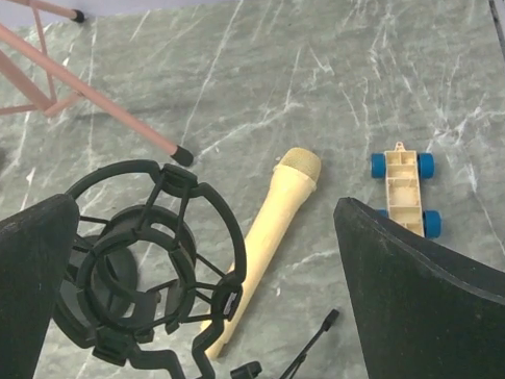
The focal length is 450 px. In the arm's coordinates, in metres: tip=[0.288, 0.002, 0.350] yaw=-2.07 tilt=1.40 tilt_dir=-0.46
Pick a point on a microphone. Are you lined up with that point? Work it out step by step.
Microphone: pixel (296, 172)
Where the gripper would land, going straight down: (303, 338)
Gap right in the picture ≈ 0.011 m
Gap up in the picture ≈ 0.156 m
Picture right, in the arm's axes = (cos(yaw), sin(yaw)) = (cos(-2.07), sin(-2.07)) = (-0.479, -0.878)
Picture up, in the arm's axes = (-sin(yaw), cos(yaw)) = (0.878, -0.479)
Move = gap right · picture right + gap up · picture up = 0.011 · (-0.479, -0.878) + 0.156 · (0.878, -0.479) = (0.132, -0.084) m
Target = tip + move = (0.288, 0.002) + (0.132, -0.084) = (0.420, -0.082) m
Distance to move = √(0.132² + (-0.084)²) = 0.156 m
Lined up (within 0.02 m)? 0.156 ≥ 0.02, so no
